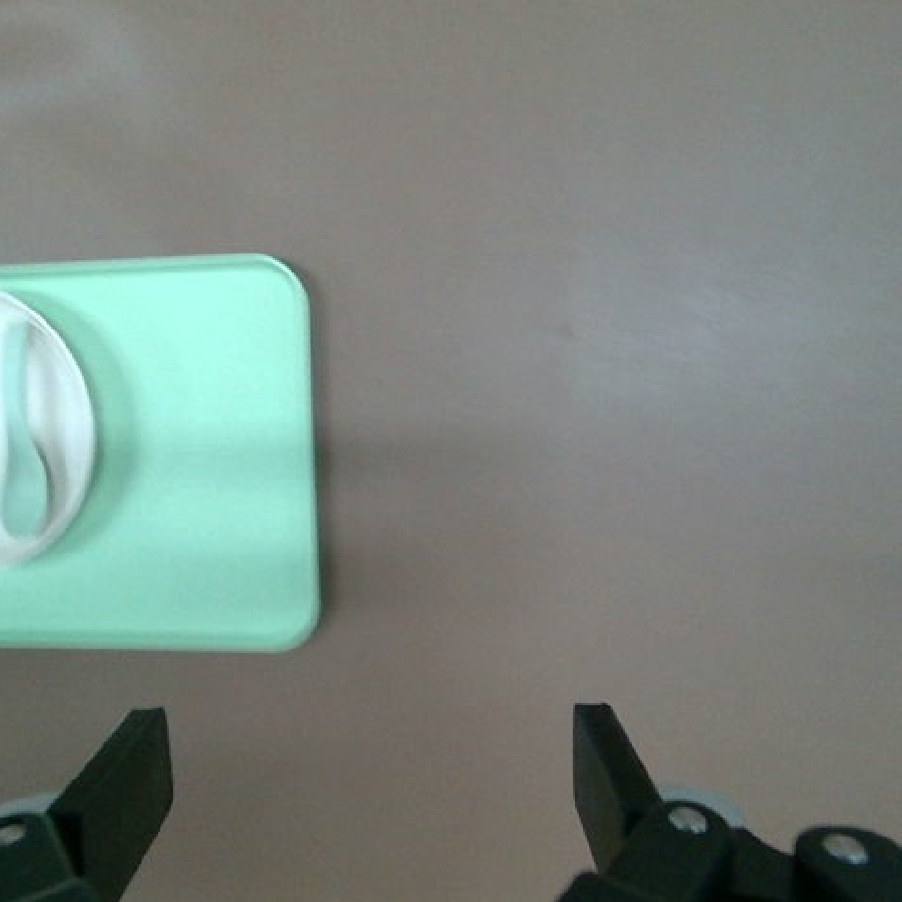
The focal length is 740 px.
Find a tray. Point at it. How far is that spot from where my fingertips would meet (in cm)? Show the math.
Where the fingertips would meet: pixel (372, 722), depth ≈ 16.4 cm
Tray: pixel (190, 547), depth ≈ 51.1 cm
Ahead = object depth - fingertip depth = 51.1 - 16.4 = 34.7 cm
Right of the fingertips ≈ -14.9 cm
Down from the fingertips ≈ 0.5 cm
Total distance = √(ahead² + right² + down²) = √(34.7² + (-14.9)² + 0.5²) = 37.8 cm
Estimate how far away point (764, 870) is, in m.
0.101
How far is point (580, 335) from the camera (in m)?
0.471
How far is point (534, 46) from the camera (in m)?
0.459
